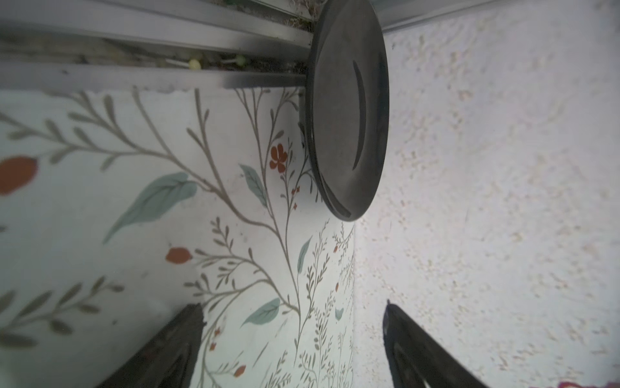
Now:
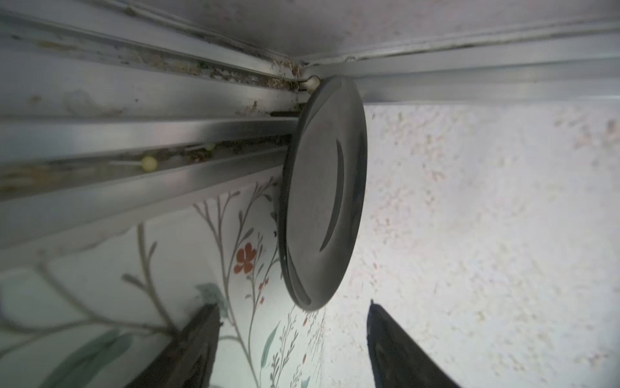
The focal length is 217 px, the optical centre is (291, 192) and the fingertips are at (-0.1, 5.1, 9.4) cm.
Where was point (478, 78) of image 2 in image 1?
out of view
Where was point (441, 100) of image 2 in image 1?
[460, 7]
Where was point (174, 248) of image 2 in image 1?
[222, 121]
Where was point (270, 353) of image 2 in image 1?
[304, 263]
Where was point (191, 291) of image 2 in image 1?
[237, 168]
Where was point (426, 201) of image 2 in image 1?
[453, 125]
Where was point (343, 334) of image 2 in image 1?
[374, 278]
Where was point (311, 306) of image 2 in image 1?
[345, 215]
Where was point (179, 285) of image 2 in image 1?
[227, 157]
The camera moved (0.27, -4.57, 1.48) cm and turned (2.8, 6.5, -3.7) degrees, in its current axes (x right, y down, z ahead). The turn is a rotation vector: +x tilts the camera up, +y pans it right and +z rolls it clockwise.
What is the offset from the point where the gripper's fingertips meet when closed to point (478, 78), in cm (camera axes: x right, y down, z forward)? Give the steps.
In image 1: out of view, so can't triangulate
Depth: about 14.3 cm
Right of the camera: about 12.5 cm
Down from the camera: about -7.1 cm
From the fingertips = (right, down, depth) - fingertips = (12.5, -7.1, 14.3) - (-0.1, 5.1, 9.4) = (12.6, -12.2, 4.9) cm
Would closing now pinch that exact spot? no
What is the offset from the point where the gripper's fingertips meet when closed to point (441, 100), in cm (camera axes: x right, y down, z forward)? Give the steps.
In image 1: (460, 7)
Lens distortion: small, but non-square pixels can throw off triangulation
Depth: about 16.4 cm
Right of the camera: about 11.4 cm
Down from the camera: about -6.6 cm
From the fingertips = (right, down, depth) - fingertips = (11.4, -6.6, 16.4) - (-0.1, 5.1, 9.4) = (11.5, -11.7, 7.0) cm
Would closing now pinch that exact spot? no
